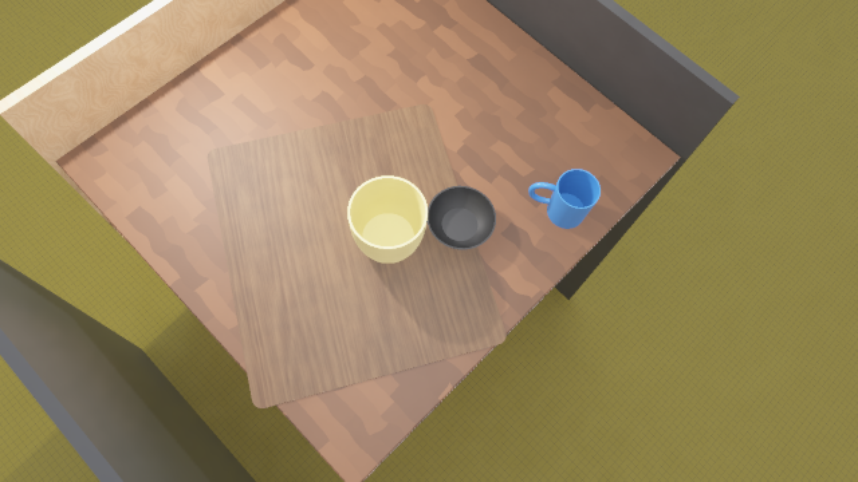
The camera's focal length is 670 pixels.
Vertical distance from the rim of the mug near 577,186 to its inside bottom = 8.4 cm
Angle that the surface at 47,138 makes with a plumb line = 0°
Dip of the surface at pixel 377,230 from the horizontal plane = 0°
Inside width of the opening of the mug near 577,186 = 6.8 cm
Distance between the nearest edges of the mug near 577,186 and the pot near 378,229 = 18.8 cm
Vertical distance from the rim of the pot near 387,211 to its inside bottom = 10.5 cm
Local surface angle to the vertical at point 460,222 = 90°
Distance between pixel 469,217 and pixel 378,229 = 15.9 cm
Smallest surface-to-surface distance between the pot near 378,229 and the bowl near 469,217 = 1.0 cm
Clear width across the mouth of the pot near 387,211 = 11.7 cm
